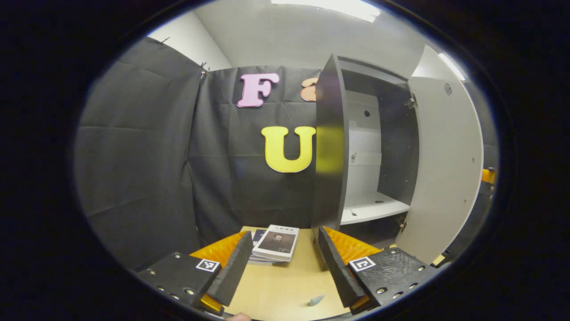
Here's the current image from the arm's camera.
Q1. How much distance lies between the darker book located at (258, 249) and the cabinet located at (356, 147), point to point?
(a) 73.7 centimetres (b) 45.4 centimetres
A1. (a) 73.7 centimetres

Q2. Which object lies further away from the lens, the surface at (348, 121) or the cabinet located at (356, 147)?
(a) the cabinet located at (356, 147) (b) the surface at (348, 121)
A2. (a) the cabinet located at (356, 147)

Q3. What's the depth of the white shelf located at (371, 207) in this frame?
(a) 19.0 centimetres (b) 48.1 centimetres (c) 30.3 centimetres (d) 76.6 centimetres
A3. (b) 48.1 centimetres

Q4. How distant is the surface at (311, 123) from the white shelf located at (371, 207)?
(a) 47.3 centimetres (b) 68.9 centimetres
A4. (b) 68.9 centimetres

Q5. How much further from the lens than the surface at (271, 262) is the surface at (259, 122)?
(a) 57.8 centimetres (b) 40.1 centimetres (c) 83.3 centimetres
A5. (b) 40.1 centimetres

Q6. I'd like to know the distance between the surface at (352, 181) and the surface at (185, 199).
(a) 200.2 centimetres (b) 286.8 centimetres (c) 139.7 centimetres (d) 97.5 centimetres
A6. (d) 97.5 centimetres

